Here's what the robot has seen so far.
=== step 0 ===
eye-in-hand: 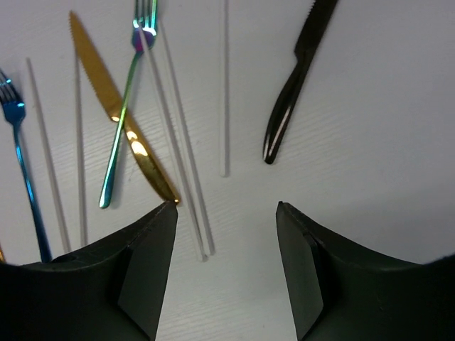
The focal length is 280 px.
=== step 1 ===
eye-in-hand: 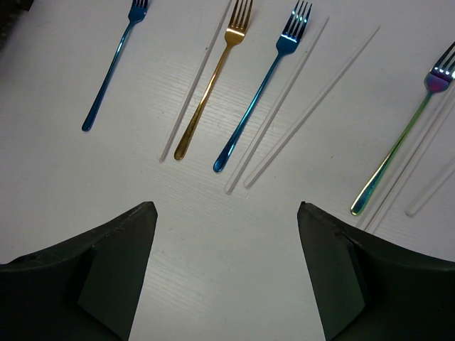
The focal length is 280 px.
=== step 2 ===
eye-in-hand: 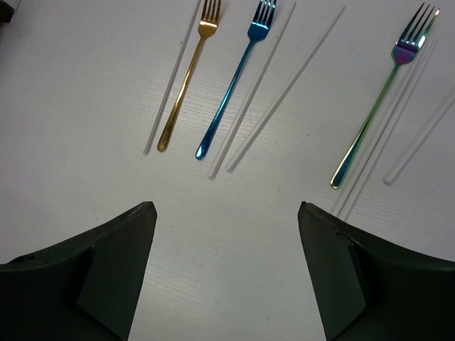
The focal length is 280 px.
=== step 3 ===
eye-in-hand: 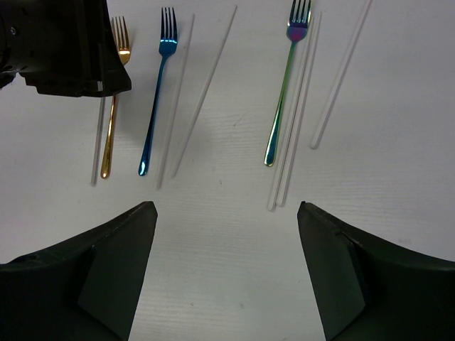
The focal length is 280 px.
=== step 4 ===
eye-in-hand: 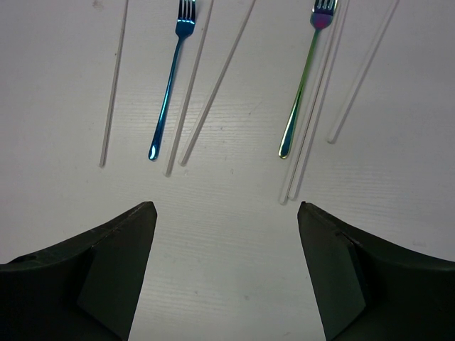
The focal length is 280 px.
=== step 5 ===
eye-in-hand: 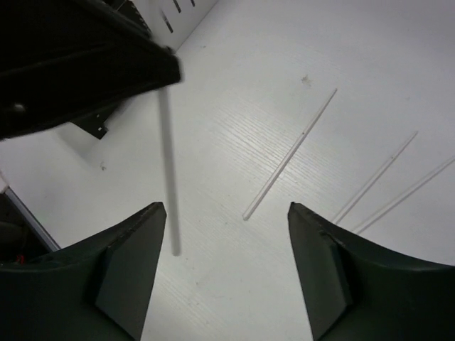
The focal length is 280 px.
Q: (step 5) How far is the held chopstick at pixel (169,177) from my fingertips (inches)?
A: approx. 11.6 inches
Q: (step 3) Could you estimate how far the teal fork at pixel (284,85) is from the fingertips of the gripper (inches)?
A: approx. 8.4 inches
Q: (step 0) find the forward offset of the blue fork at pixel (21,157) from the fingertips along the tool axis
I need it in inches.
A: approx. 4.2 inches
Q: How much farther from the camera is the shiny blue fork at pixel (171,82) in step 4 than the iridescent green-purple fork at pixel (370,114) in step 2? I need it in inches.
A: 1.8 inches
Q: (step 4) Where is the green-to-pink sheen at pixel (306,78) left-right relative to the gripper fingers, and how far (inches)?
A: 3.4 inches to the right
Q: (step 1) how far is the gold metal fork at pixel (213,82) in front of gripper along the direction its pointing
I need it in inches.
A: approx. 8.3 inches
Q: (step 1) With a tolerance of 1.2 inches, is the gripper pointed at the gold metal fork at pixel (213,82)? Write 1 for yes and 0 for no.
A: 0
